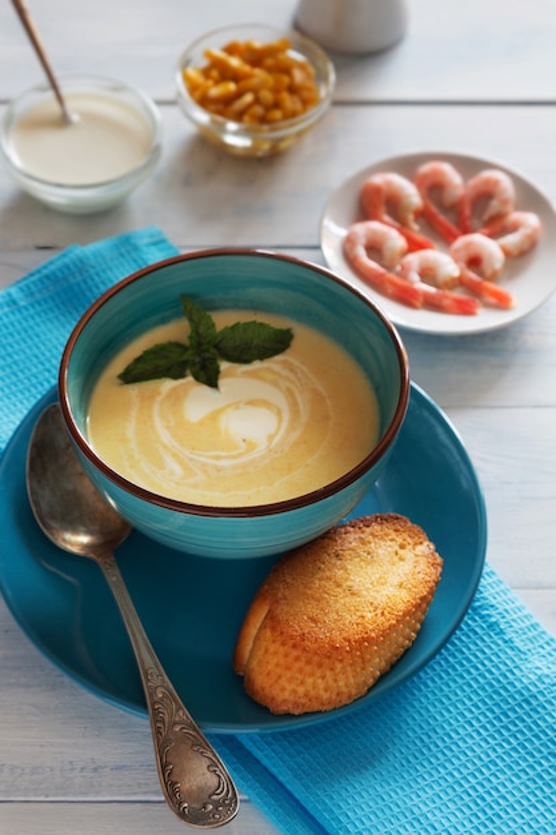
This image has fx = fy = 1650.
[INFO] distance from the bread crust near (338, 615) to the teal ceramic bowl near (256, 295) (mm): 153
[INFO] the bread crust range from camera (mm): 617
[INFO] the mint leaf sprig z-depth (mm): 688
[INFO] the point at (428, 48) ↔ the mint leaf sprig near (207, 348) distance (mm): 327
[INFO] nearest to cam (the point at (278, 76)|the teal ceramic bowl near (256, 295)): teal ceramic bowl near (256, 295)
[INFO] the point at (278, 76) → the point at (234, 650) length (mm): 349
